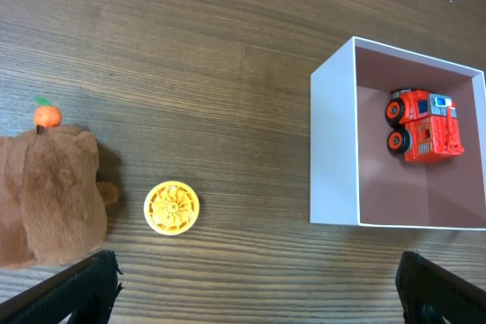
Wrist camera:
**If the robot picked up the red toy at column 421, row 112, would it need to carry it left or right to reach the yellow disc?
a: left b: right**
a

**Is the brown plush toy at column 43, row 197 sitting left or right of the yellow disc in the photo?
a: left b: right**
a

**The red toy at column 421, row 112 remains still. In the picture, must the brown plush toy at column 43, row 197 travel down or up to get to it?
a: up b: down**
a

